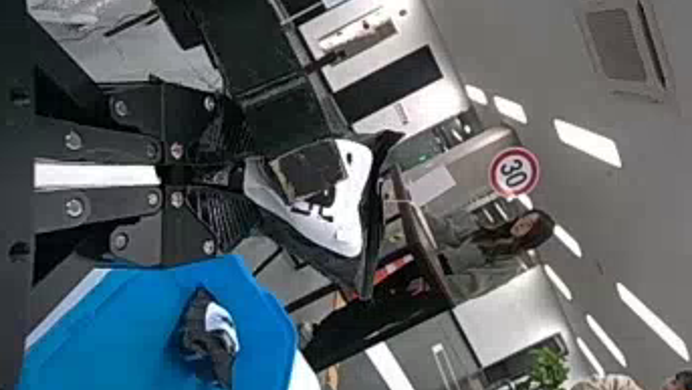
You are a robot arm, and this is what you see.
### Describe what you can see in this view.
Your black gripper is at the left, with a black and white packet at its jaws and a blue bin below that holds another dark item. In the background, a person with long dark hair is near a table, and a round sign with a red border is visible. The view is turned sideways, with ceiling lights along the right side.

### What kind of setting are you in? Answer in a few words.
An indoor room with ceiling lights

### Does the round sign at pixel [515, 172] measure less than 0.2 metres from side to side? (Y/N)
N

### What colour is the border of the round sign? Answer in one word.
Red

